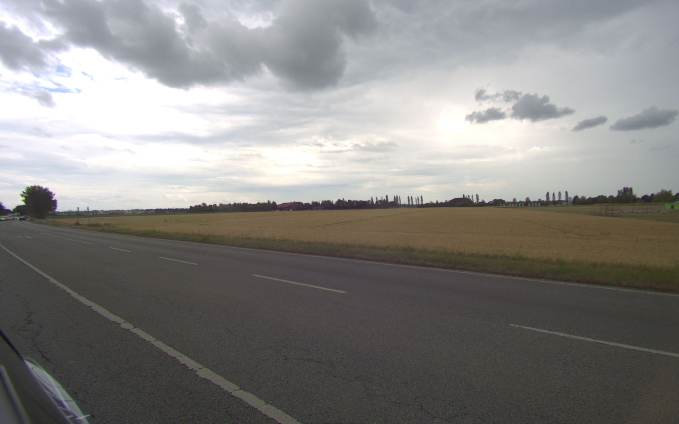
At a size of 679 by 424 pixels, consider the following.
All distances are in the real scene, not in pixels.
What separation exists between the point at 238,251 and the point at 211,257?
2297 millimetres

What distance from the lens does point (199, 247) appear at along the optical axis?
16.9 metres

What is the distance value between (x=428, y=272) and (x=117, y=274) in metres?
8.04

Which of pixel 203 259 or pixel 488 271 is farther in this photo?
pixel 203 259

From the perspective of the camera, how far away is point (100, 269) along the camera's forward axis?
1013 centimetres

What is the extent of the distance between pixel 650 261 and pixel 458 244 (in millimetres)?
6393

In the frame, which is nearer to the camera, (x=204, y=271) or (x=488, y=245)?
(x=204, y=271)

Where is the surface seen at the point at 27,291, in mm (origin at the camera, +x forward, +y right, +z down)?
(6972, -6059, 1557)

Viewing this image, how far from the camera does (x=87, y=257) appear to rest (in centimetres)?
1329

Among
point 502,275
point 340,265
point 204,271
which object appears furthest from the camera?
point 340,265

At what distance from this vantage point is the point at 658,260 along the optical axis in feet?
33.4

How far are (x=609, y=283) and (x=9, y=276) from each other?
14.1 metres

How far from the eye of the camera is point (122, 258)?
12.9 metres

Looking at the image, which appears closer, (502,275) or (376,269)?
(502,275)

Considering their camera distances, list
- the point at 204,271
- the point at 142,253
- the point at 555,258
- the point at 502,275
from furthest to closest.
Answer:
the point at 142,253, the point at 555,258, the point at 204,271, the point at 502,275

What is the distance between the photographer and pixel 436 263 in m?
10.1

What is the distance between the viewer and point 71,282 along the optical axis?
8.06m

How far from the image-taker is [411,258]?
11060 mm

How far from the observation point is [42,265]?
1102 centimetres

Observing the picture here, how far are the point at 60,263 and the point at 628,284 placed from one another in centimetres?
1557

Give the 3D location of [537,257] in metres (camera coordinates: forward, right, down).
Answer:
(11.54, 6.65, 1.48)

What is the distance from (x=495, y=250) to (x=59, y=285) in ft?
43.1

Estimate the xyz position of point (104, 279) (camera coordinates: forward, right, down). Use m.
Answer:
(8.34, -5.43, 1.58)
